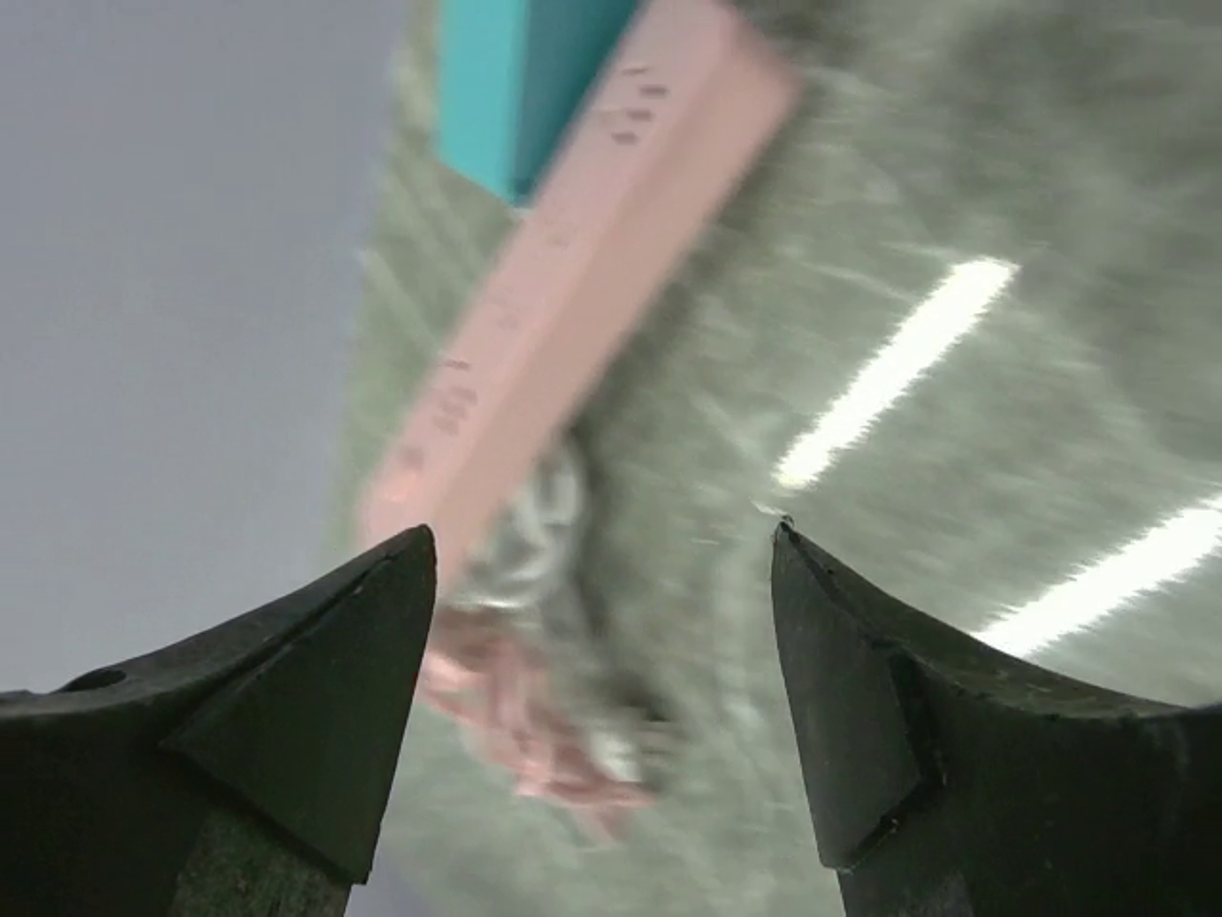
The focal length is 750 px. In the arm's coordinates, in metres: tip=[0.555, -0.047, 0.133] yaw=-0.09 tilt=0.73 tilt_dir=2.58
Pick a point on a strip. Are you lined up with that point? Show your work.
Strip: at (575, 230)
Where the gripper would land, going straight down: (847, 358)
Offset right in the picture ≈ -0.059 m
Offset up in the picture ≈ 0.039 m
Picture right, in the arm's axes = (cos(yaw), sin(yaw)) = (cos(-0.09), sin(-0.09)) = (0.996, -0.090)
Picture up, in the arm's axes = (-sin(yaw), cos(yaw)) = (0.090, 0.996)
Move = offset right × picture right + offset up × picture up = -0.059 × (0.996, -0.090) + 0.039 × (0.090, 0.996) = (-0.055, 0.044) m
Target = tip + move = (0.555, -0.047) + (-0.055, 0.044) = (0.500, -0.003) m
Length of the move = √((-0.055)² + 0.044²) = 0.070 m
Lined up (within 0.02 m)? 0.070 ≥ 0.02, so no
